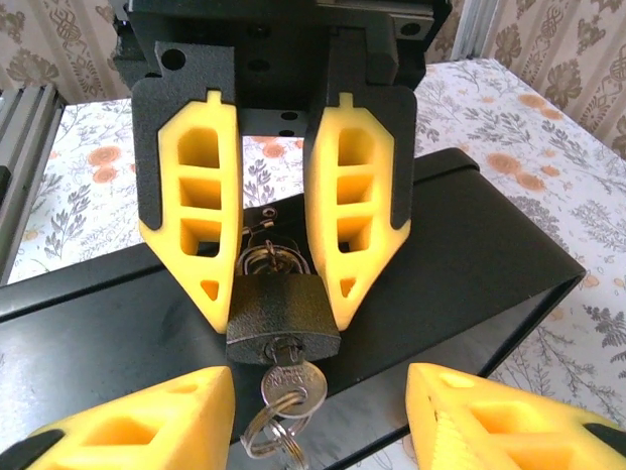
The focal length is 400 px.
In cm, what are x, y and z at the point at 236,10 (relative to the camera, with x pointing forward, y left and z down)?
(9.9, 1.9, -5.7)

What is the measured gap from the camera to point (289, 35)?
106 millimetres

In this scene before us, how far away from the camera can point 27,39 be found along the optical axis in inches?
22.23

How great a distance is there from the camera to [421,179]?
0.19m

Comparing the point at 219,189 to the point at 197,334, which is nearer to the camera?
the point at 219,189

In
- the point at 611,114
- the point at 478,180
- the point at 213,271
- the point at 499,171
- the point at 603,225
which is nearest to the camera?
the point at 213,271

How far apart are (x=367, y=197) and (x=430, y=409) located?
58 mm

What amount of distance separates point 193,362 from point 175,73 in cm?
8.5

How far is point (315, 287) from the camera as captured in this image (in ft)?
0.40

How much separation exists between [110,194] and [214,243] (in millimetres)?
380

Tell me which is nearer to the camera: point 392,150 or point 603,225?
point 392,150

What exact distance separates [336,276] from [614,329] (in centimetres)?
33.9

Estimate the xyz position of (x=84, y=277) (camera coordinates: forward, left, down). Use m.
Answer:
(0.148, 0.086, 0.016)

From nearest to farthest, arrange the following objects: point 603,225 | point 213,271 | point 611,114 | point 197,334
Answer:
1. point 213,271
2. point 197,334
3. point 603,225
4. point 611,114

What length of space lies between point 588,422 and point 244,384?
0.09 meters

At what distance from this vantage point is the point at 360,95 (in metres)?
0.10

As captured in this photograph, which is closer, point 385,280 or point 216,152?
point 216,152

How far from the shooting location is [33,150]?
19.51 inches

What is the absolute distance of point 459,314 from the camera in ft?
0.46

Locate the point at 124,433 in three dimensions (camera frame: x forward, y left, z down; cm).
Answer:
(7.2, 3.5, 3.7)

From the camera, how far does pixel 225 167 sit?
0.338 feet

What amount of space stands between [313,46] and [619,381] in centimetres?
34.6

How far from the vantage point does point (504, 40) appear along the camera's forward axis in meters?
0.68
